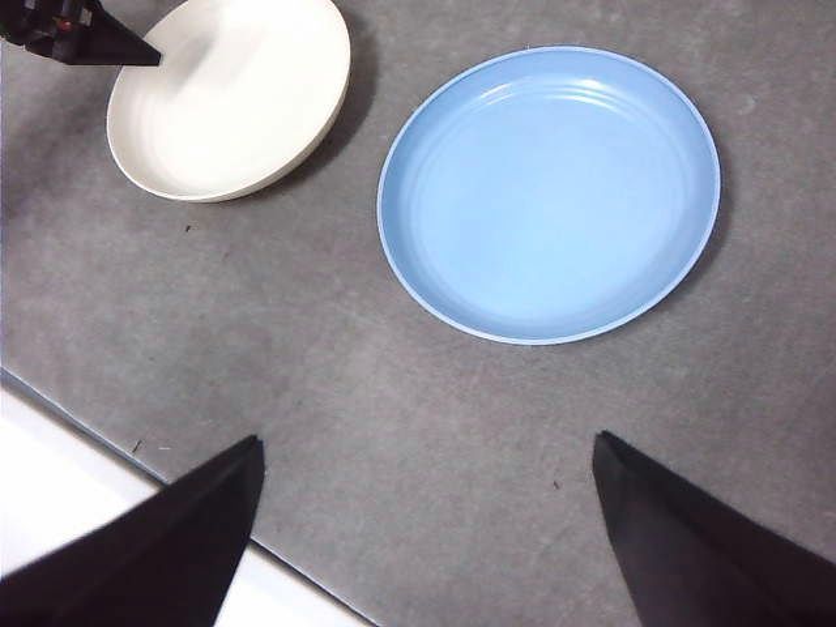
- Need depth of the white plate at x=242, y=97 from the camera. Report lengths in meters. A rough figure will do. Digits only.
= 0.46
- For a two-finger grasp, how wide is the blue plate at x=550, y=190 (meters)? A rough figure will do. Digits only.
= 0.20
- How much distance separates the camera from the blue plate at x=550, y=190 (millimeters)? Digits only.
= 371
